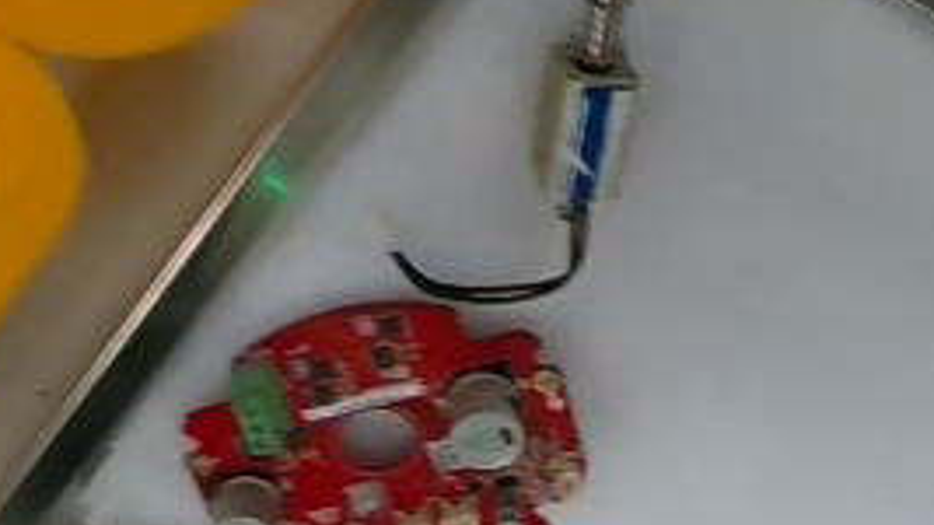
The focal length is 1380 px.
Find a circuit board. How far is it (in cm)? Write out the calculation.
Position in the image: (369, 456)
Opposite edges: (207, 503), (569, 407)
Size in pixels = sqrt((569 - 207)^2 + (503 - 407)^2) = 375 px
Physical size: about 8.8 cm
Distance from the camera = focal length * physical size / size in pixels = 1380 * 8.8 / 375 = 32.4 cm
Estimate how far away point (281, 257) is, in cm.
29.9
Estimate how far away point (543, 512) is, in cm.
35.5
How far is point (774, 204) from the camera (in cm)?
30.3
